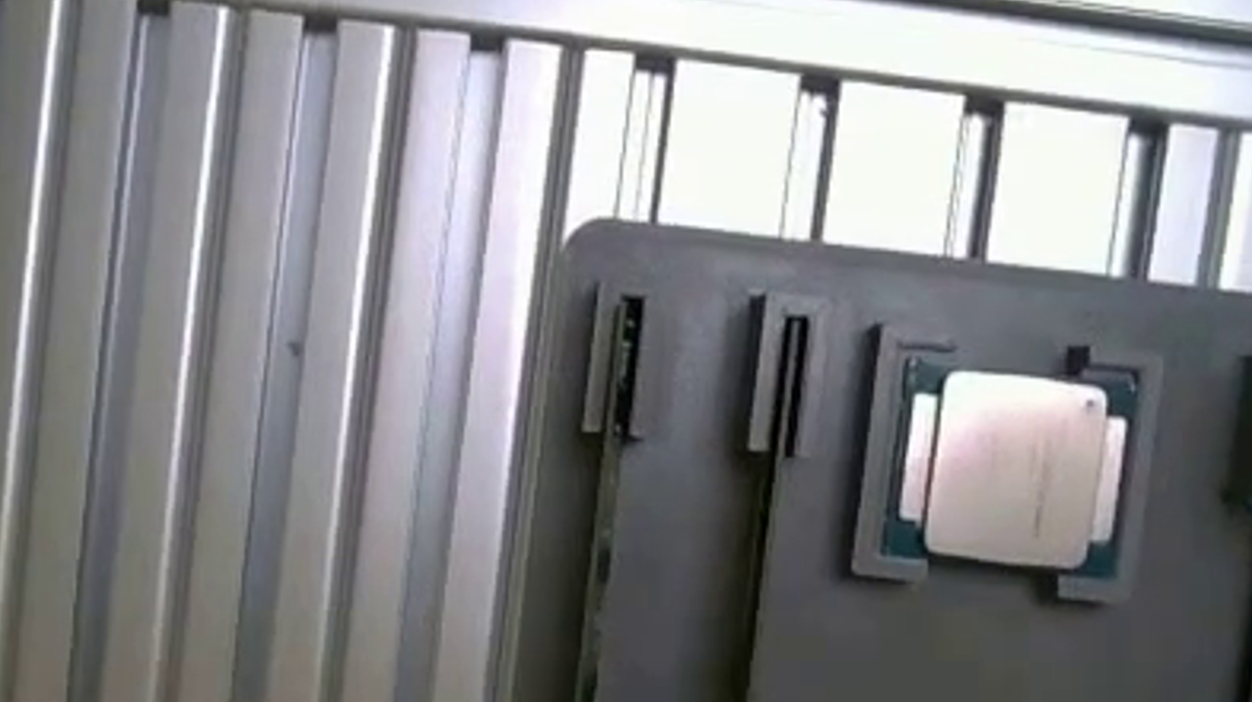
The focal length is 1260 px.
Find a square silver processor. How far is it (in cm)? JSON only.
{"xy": [1012, 497], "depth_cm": 27.9}
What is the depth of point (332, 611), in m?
0.303
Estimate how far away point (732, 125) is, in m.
0.297
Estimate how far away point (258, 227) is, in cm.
30.0
